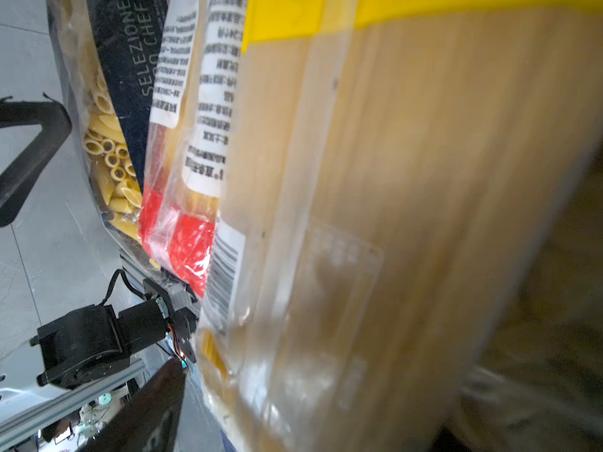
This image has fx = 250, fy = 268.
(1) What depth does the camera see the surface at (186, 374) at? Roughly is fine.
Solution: In this image, the depth of the surface at (186, 374) is roughly 36 centimeters.
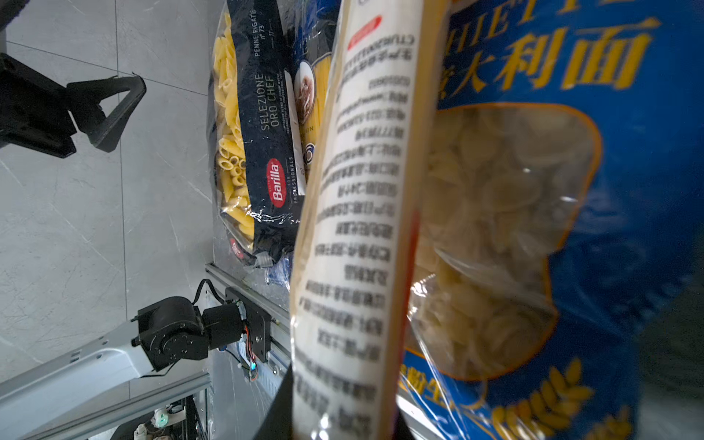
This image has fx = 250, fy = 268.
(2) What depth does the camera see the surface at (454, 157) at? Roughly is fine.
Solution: In this image, the depth of the surface at (454, 157) is roughly 10 centimeters.
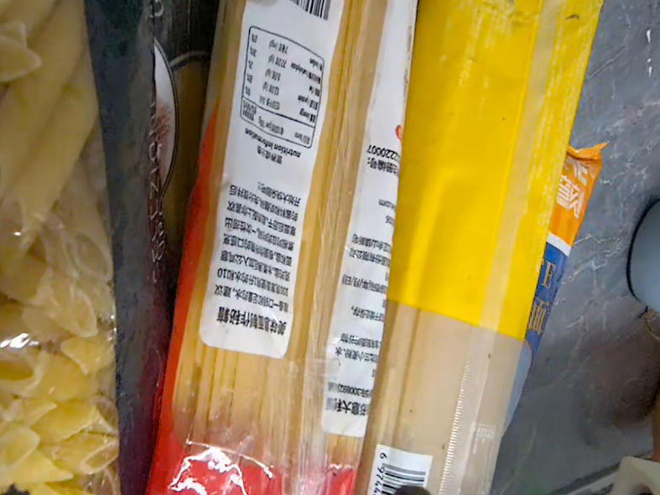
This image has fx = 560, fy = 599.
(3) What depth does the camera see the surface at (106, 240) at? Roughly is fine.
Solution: In this image, the depth of the surface at (106, 240) is roughly 12 centimeters.
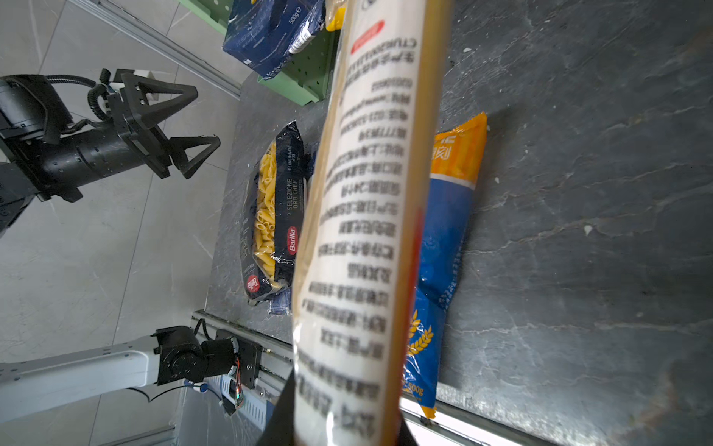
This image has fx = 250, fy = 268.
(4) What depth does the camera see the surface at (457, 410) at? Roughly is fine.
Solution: In this image, the depth of the surface at (457, 410) is roughly 24 centimeters.
